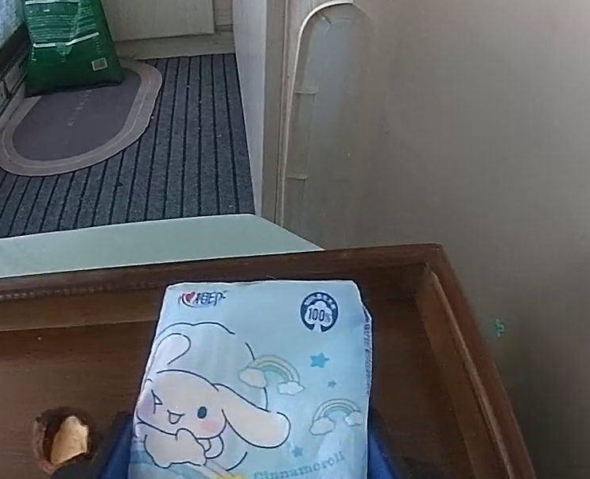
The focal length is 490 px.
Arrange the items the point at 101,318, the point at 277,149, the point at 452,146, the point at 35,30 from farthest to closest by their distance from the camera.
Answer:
the point at 35,30 > the point at 277,149 > the point at 452,146 > the point at 101,318

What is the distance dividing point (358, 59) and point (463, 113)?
0.216 m

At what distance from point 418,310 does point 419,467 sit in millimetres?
69

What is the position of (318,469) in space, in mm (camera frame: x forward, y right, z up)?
(96, 6, -49)

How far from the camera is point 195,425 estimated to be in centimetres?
10.1

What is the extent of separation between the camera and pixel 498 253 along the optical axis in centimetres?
19.9

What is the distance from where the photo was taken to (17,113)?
41.55 inches

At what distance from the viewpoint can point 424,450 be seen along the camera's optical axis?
122 millimetres

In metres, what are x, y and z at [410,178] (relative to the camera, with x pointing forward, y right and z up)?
(0.311, 0.075, 0.040)

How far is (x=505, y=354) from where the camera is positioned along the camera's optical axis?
0.191 metres

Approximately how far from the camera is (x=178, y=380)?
108 millimetres

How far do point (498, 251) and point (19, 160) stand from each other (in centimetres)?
101.0

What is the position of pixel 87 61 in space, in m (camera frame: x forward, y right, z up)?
(1.110, -0.512, 0.468)

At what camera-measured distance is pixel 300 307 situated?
12.1 centimetres

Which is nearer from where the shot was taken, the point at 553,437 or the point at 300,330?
the point at 300,330

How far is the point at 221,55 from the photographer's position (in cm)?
131.5

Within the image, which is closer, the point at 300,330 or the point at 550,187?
the point at 300,330

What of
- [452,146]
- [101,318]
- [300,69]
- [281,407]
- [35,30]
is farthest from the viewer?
[35,30]

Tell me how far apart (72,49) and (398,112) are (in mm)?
1053

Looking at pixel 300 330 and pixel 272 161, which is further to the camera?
pixel 272 161

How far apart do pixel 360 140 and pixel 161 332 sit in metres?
0.352

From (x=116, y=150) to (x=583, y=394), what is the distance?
974 mm

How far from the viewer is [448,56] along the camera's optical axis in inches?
9.15
